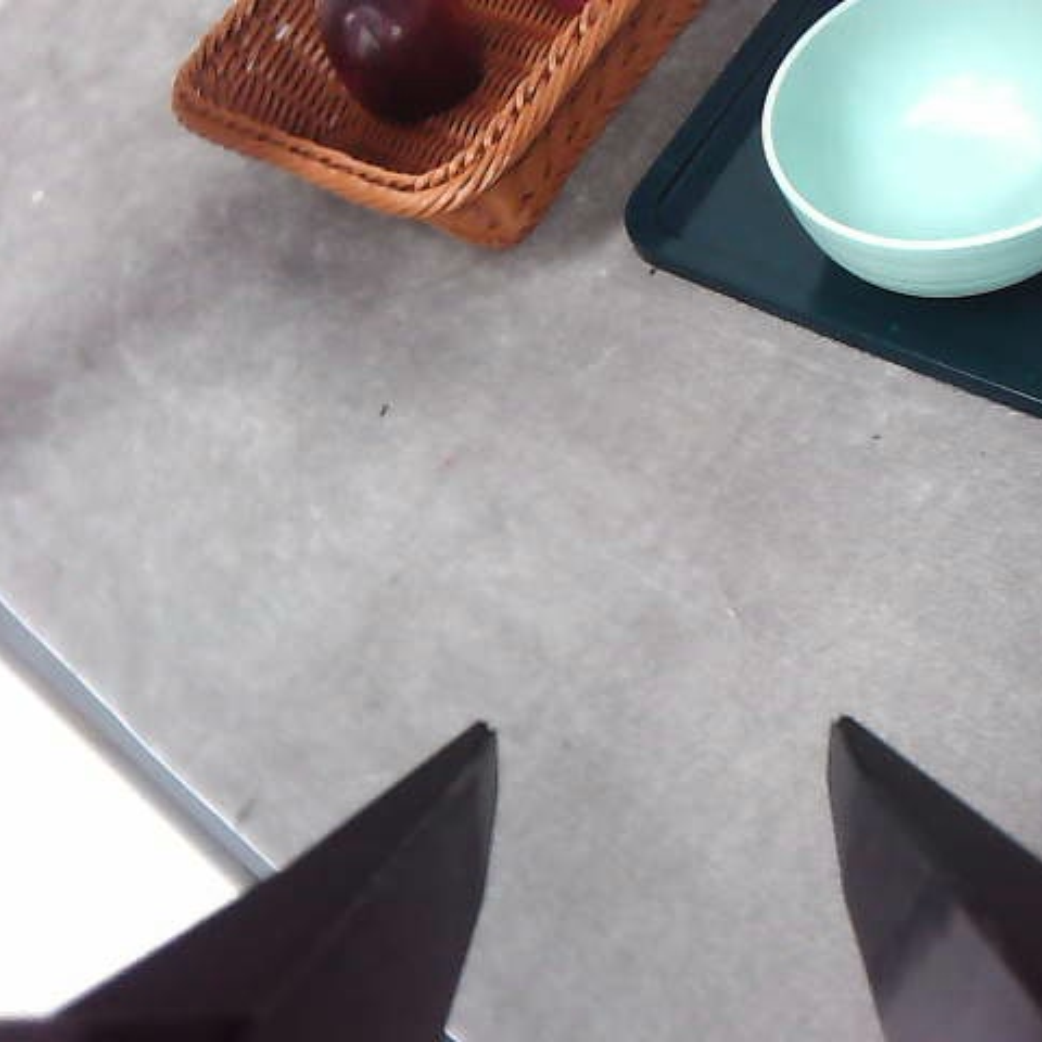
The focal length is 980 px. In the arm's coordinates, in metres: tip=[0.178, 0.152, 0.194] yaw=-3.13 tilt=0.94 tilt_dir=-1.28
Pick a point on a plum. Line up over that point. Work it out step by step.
Plum: pixel (400, 53)
Where the gripper would land: (878, 930)
Gap right in the picture ≈ -0.154 m
Gap up in the picture ≈ 0.341 m
Picture right, in the arm's axes = (cos(yaw), sin(yaw)) = (cos(-3.13), sin(-3.13)) = (-1.000, -0.012)
Picture up, in the arm's axes = (-sin(yaw), cos(yaw)) = (0.012, -1.000)
Move = gap right × picture right + gap up × picture up = -0.154 × (-1.000, -0.012) + 0.341 × (0.012, -1.000) = (0.158, -0.339) m
Target = tip + move = (0.178, 0.152) + (0.158, -0.339) = (0.336, -0.187) m
Distance to move = √(0.158² + (-0.339)²) = 0.374 m
Lined up to begin with (within 0.02 m)? 0.374 ≥ 0.02, so no
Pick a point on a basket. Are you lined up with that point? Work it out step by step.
Basket: pixel (487, 153)
Where the gripper would land: (878, 930)
Gap right in the picture ≈ -0.100 m
Gap up in the picture ≈ 0.250 m
Picture right, in the arm's axes = (cos(yaw), sin(yaw)) = (cos(-3.13), sin(-3.13)) = (-1.000, -0.012)
Picture up, in the arm's axes = (-sin(yaw), cos(yaw)) = (0.012, -1.000)
Move = gap right × picture right + gap up × picture up = -0.100 × (-1.000, -0.012) + 0.250 × (0.012, -1.000) = (0.103, -0.249) m
Target = tip + move = (0.178, 0.152) + (0.103, -0.249) = (0.281, -0.097) m
Distance to move = √(0.103² + (-0.249)²) = 0.269 m
Lined up (within 0.02 m)? 0.269 ≥ 0.02, so no
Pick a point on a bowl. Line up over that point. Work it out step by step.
Bowl: pixel (962, 131)
Where the gripper would land: (878, 930)
Gap right in the picture ≈ 0.061 m
Gap up in the picture ≈ 0.266 m
Picture right, in the arm's axes = (cos(yaw), sin(yaw)) = (cos(-3.13), sin(-3.13)) = (-1.000, -0.012)
Picture up, in the arm's axes = (-sin(yaw), cos(yaw)) = (0.012, -1.000)
Move = gap right × picture right + gap up × picture up = 0.061 × (-1.000, -0.012) + 0.266 × (0.012, -1.000) = (-0.058, -0.267) m
Target = tip + move = (0.178, 0.152) + (-0.058, -0.267) = (0.120, -0.115) m
Distance to move = √((-0.058)² + (-0.267)²) = 0.273 m
Lined up to begin with (within 0.02 m)? 0.273 ≥ 0.02, so no
